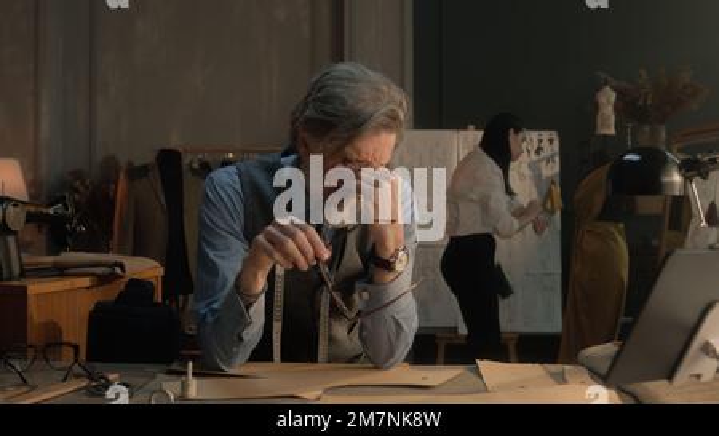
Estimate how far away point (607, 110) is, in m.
3.03
